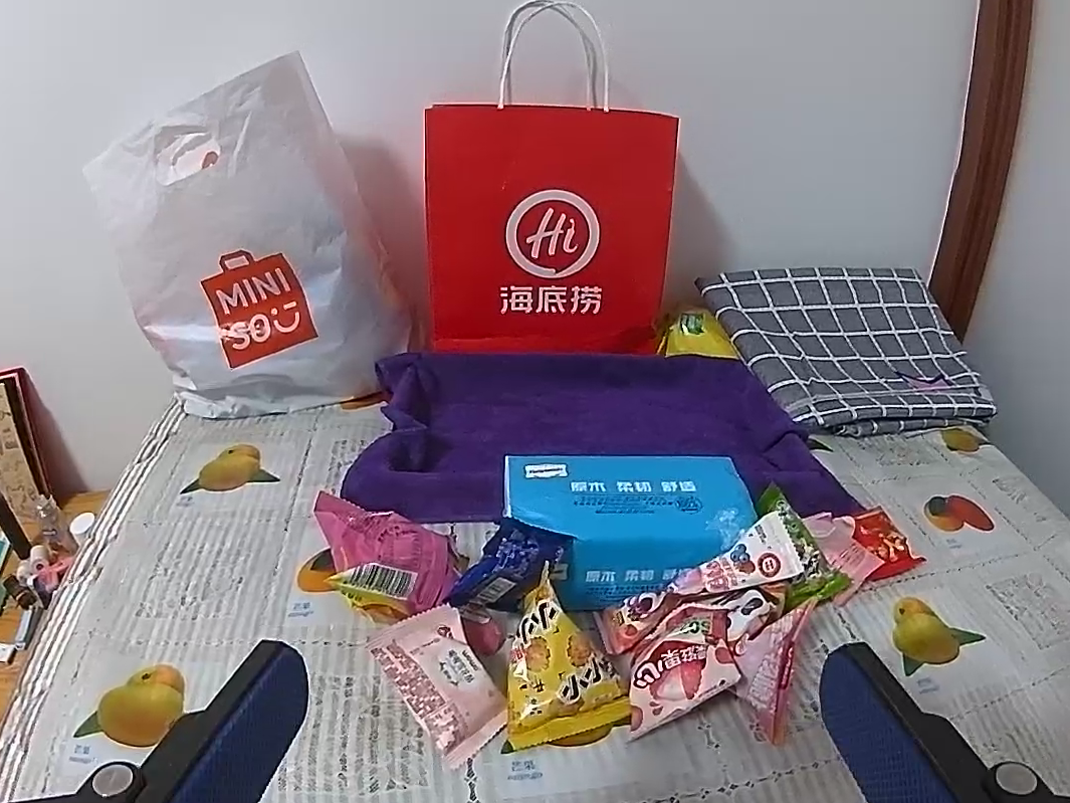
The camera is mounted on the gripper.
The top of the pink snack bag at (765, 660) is 5 centimetres above the table.
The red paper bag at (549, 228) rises 26 centimetres from the table.
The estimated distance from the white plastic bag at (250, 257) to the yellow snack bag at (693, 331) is 44 centimetres.
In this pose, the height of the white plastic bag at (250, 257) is 30 centimetres.
